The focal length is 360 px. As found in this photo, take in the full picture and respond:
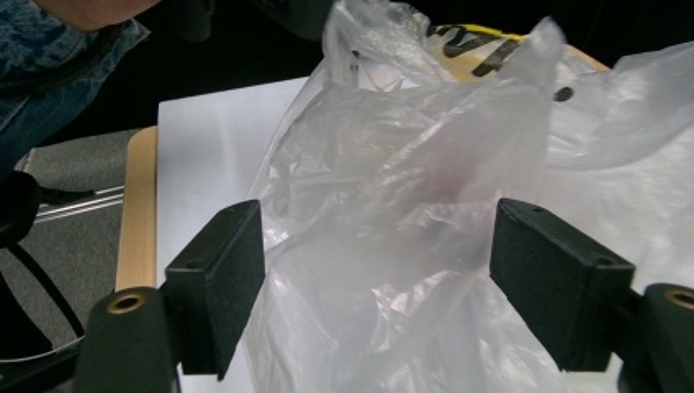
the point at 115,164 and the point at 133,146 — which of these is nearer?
the point at 133,146

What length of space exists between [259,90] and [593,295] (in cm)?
39.0

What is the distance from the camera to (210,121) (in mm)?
366

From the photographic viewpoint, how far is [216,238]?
7.9 centimetres

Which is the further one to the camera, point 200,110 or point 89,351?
point 200,110

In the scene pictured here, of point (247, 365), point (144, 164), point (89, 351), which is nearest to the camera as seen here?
point (89, 351)

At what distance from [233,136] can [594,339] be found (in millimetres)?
336

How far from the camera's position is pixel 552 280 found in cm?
7.6

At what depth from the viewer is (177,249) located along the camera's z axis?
268mm

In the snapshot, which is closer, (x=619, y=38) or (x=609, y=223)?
(x=609, y=223)

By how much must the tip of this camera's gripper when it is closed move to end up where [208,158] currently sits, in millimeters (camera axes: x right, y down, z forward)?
(-137, -42, 220)

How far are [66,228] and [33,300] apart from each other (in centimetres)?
23.9

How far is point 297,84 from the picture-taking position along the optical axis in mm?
409

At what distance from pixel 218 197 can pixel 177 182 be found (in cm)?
4.3

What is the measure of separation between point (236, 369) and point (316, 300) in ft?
0.213

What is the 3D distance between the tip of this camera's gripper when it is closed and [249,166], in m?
0.236

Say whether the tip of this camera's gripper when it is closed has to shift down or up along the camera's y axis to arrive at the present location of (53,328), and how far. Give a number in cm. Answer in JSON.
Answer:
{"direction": "down", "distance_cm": 33.1}

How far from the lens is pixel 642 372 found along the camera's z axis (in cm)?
5.9

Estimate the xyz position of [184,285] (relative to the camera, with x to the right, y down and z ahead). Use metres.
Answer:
(-0.030, 0.017, 0.066)

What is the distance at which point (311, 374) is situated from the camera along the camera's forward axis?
0.195 m

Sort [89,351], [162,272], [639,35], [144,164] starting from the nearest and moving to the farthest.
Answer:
[89,351] → [162,272] → [144,164] → [639,35]

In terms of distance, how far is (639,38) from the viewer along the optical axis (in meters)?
1.200

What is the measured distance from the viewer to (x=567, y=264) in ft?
0.236

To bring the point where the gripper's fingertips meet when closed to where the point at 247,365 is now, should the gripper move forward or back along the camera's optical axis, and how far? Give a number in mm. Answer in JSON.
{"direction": "forward", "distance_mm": 100}

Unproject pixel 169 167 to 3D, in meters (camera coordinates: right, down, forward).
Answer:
(-0.162, -0.026, 0.324)

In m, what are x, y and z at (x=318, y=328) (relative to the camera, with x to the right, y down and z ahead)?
(-0.016, 0.075, 0.202)
